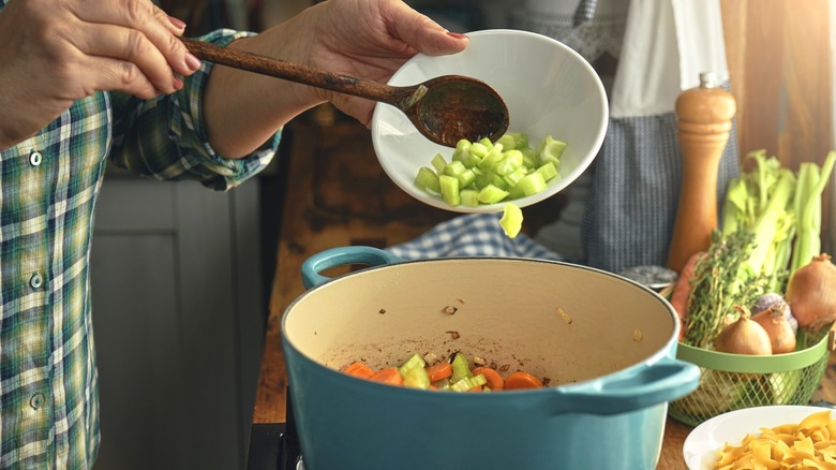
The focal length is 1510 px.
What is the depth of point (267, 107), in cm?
121.8
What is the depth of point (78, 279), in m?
1.209
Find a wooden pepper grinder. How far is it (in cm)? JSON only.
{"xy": [700, 164], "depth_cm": 137.0}
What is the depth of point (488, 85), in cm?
110.6
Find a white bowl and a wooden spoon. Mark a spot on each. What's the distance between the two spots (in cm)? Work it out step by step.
White bowl: at (527, 98), depth: about 113.4 cm
Wooden spoon: at (420, 103), depth: about 109.0 cm
Gap in the image plane: about 8.1 cm
Depth gap = 113.4 - 109.0 = 4.4 cm
Total distance = sqrt(gap in the image plane^2 + depth gap^2) = sqrt(8.1^2 + 4.4^2) = 9.2 cm
